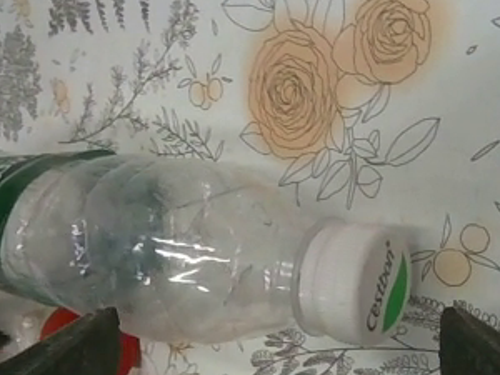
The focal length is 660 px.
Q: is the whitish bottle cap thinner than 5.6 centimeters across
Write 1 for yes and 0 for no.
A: 1
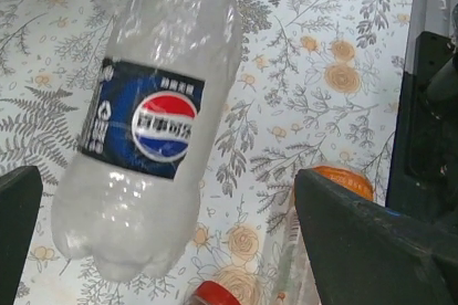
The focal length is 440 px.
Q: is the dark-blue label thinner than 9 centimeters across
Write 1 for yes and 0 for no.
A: 1
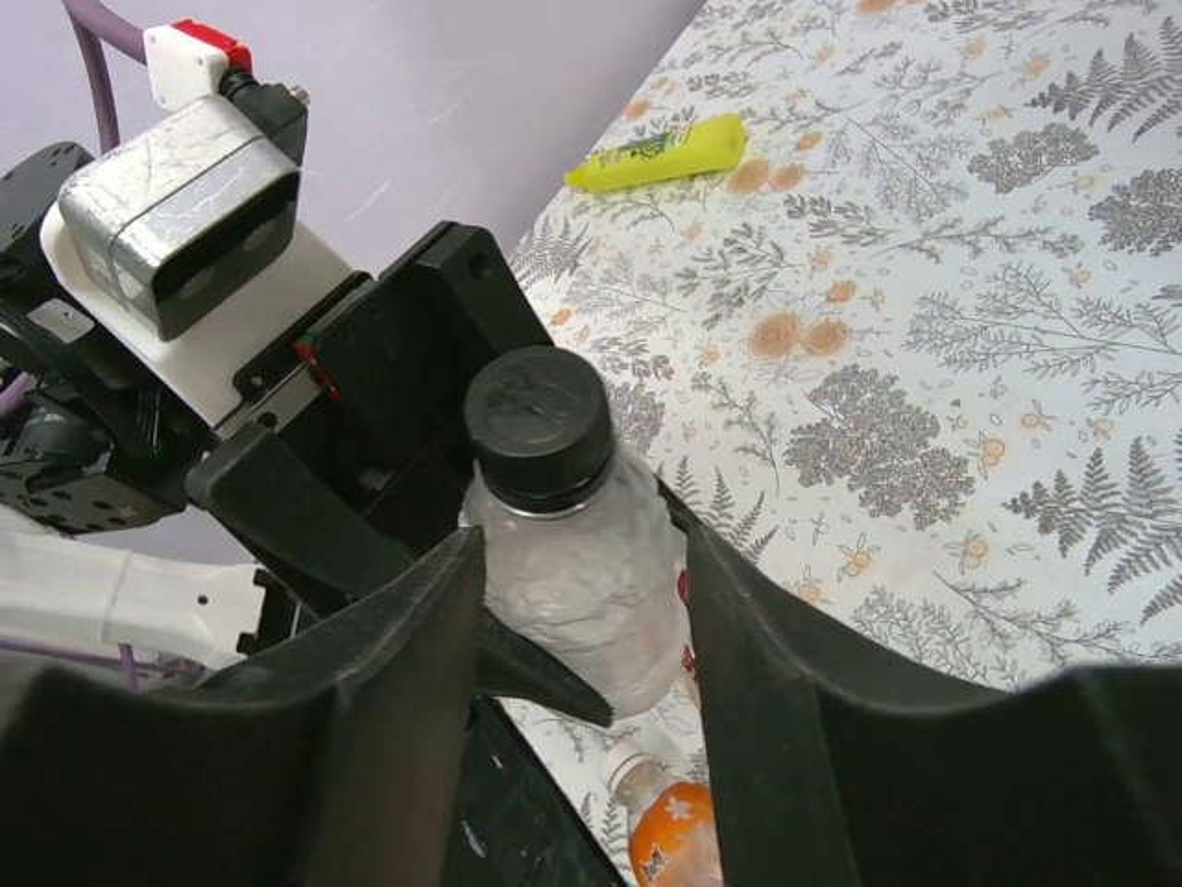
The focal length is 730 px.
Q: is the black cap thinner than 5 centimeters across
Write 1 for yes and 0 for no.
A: 1
